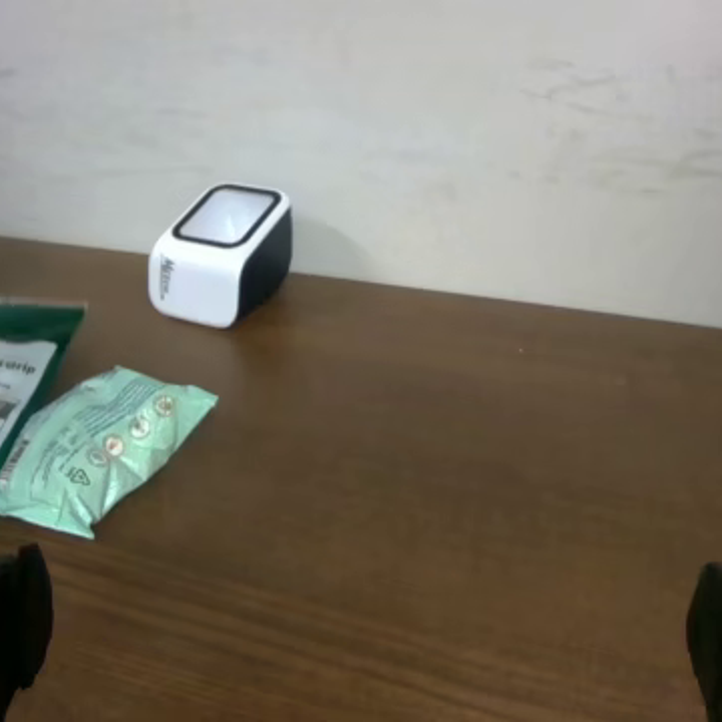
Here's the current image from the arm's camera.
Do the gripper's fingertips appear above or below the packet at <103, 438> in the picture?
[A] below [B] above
A
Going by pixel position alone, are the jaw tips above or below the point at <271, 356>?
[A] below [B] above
A
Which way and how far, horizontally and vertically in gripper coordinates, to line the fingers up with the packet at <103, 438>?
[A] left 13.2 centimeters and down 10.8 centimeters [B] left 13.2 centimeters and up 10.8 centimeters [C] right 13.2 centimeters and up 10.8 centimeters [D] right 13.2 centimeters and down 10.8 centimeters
A
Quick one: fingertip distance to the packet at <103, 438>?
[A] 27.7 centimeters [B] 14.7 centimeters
A
